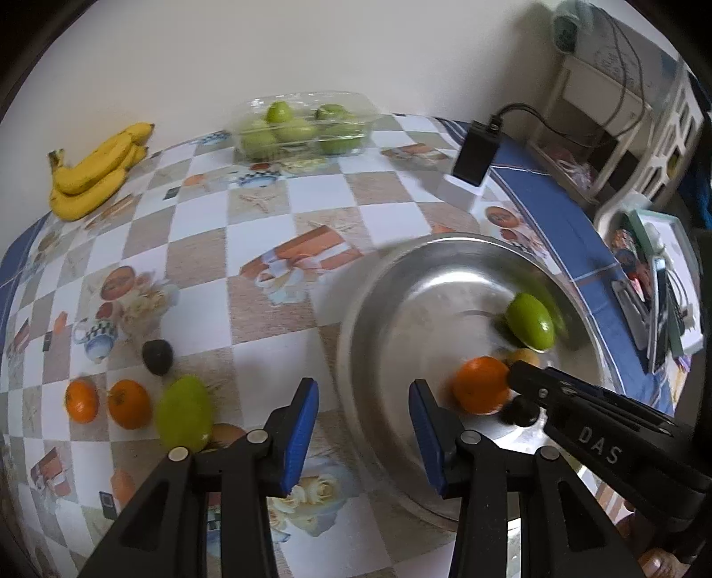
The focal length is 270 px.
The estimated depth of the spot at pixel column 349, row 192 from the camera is 271 mm.
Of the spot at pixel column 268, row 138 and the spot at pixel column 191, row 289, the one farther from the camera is the spot at pixel column 268, row 138.
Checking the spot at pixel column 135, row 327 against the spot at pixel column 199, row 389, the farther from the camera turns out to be the spot at pixel column 135, row 327.
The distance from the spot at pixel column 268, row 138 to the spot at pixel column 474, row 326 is 293 mm.
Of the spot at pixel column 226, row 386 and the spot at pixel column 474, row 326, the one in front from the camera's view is the spot at pixel column 226, row 386.
